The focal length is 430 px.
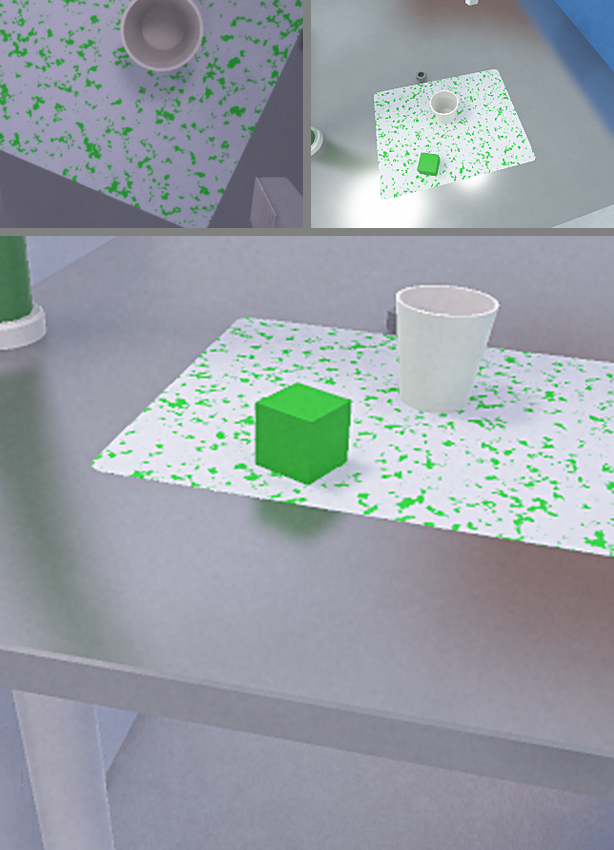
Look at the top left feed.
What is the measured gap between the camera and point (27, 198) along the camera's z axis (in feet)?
1.755

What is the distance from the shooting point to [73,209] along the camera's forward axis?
21.05 inches

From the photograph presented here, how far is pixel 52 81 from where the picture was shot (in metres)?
0.500

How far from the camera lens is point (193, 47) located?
1.342ft

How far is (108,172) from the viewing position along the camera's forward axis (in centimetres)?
52.1

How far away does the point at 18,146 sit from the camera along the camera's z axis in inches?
20.48

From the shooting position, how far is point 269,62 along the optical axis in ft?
1.583

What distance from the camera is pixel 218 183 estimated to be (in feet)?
1.694

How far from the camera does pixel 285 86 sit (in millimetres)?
487
